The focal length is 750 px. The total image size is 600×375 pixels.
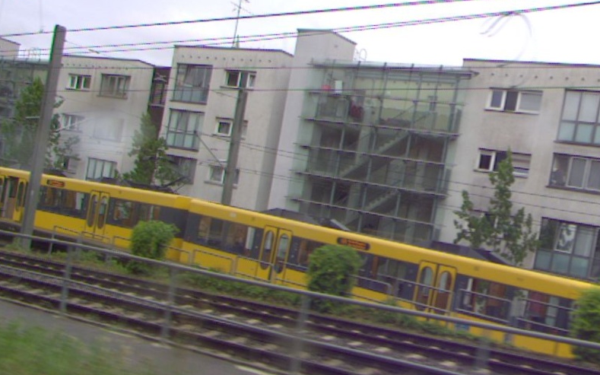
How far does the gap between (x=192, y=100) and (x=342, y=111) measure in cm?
1267

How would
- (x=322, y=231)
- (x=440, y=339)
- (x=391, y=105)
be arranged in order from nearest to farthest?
1. (x=440, y=339)
2. (x=322, y=231)
3. (x=391, y=105)

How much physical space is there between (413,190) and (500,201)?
19.8 ft

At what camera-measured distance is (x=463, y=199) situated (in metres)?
34.1

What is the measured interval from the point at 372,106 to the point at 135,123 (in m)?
19.0

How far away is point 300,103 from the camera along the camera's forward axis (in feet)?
135

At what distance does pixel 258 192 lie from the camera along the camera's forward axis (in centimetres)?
4341

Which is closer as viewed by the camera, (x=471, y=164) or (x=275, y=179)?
(x=471, y=164)

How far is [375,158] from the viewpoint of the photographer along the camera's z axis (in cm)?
3749

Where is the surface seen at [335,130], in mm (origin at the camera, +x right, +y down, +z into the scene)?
(2029, -2952, 41374)

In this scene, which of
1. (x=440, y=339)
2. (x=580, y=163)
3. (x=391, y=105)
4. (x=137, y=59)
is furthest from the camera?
(x=137, y=59)

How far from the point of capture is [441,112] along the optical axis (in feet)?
128

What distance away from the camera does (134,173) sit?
4467 cm

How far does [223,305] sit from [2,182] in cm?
2726

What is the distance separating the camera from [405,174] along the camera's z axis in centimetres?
3588

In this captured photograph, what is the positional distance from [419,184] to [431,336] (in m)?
21.9

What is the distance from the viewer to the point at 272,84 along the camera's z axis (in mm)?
43778

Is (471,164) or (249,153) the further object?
(249,153)

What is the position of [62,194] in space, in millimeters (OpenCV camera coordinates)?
(-12138, 513, 43415)

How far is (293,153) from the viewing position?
41.0 metres

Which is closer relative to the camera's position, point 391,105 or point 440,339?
point 440,339

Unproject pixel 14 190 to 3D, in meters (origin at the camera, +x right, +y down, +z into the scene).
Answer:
(-15.40, 0.38, 46.23)

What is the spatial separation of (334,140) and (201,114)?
32.6 ft
